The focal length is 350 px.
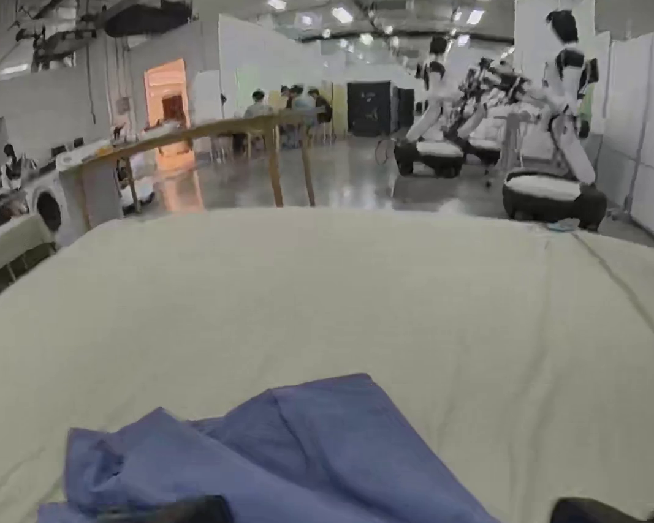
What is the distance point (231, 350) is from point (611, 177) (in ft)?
12.195

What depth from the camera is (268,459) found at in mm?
243

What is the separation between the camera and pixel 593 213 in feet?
5.890

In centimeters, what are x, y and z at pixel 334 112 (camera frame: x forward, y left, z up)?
(731.6, -6.7, 327.9)

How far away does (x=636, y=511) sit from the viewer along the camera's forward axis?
144 millimetres

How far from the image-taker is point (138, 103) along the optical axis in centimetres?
675.1

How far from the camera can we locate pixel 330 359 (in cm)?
37.3

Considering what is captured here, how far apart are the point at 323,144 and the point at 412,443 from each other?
7259mm

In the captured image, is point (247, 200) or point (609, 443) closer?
point (609, 443)

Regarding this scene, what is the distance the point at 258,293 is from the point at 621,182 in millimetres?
3454

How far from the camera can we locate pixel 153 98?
682.6 cm

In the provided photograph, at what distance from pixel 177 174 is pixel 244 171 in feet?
6.113

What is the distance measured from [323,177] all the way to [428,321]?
12.293 ft

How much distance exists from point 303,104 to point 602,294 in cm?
681.7

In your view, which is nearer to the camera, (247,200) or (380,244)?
(380,244)

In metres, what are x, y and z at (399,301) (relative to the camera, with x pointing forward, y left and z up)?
(0.471, -0.100, -0.054)

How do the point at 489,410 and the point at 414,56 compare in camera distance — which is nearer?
the point at 489,410

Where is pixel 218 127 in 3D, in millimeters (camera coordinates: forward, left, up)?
(1745, 581, 719)

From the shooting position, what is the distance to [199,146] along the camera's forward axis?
686.8 cm

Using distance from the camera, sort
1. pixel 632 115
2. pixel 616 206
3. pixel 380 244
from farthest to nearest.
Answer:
pixel 616 206, pixel 632 115, pixel 380 244

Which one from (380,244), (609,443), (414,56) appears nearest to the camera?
(609,443)

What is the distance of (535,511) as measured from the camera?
176 millimetres

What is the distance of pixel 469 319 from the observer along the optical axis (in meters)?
0.416
